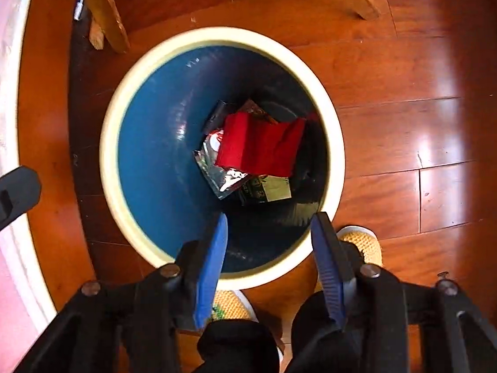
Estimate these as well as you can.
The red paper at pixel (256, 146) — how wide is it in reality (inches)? It measures about 4.4 in.
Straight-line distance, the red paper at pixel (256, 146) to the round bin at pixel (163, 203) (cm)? roughly 16.7 cm
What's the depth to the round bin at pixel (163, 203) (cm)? About 31.1 cm from the camera.
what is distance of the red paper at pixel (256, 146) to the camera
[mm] 411 mm or so.
